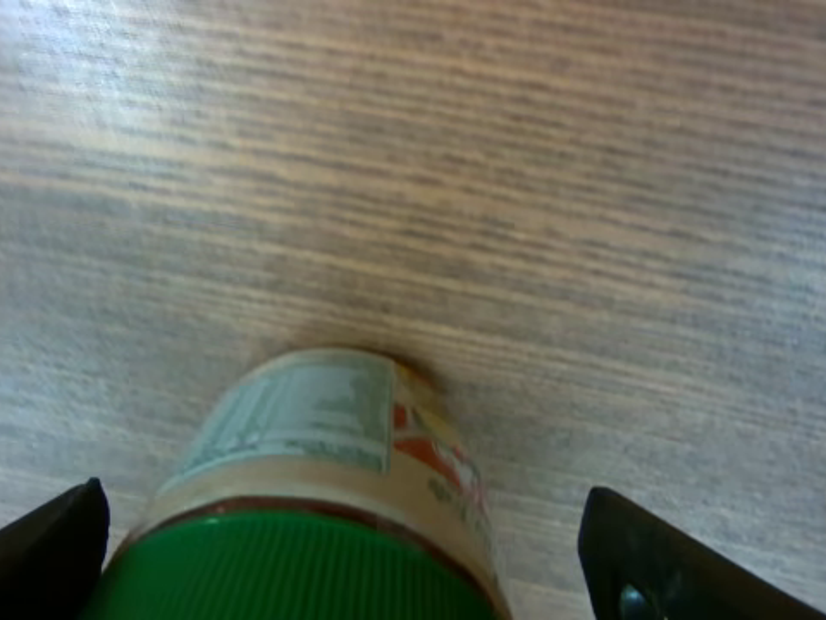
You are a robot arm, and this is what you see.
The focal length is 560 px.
what is distance of the ribbed green lid at (264,565) to the camera
(Unit: inches)
Answer:
Approximately 2.5 in
Compute the lateral displacement of the ribbed green lid at (264,565) from the center of the fingertips. (Unit: inches)
Answer:
0.3 in to the left
How far is the green-lidded jar at (317,517) from the end of the gripper fingers? (Unit: inches)
Answer:
Approximately 1.0 in
